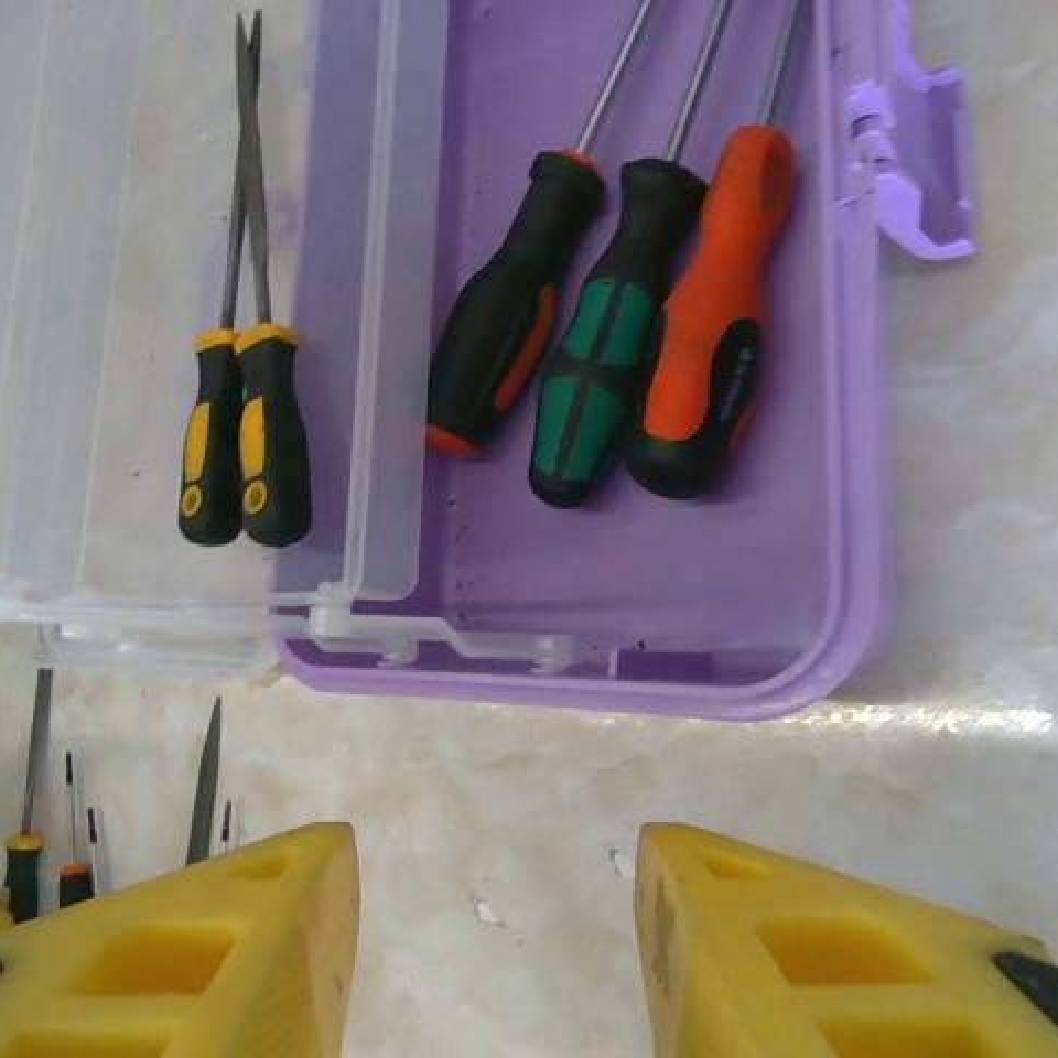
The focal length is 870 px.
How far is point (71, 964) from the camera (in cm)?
6.3
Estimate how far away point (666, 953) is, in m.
0.080
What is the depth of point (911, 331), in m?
0.220
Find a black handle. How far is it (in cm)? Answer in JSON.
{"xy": [497, 298], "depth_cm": 26.1}
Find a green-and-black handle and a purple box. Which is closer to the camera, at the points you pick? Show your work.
Green-and-black handle: at (609, 331), depth ≈ 23.8 cm
Purple box: at (856, 439), depth ≈ 15.4 cm
Comparison: 15.4 < 23.8
Answer: purple box
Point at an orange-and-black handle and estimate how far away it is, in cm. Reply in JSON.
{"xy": [713, 287], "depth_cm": 22.3}
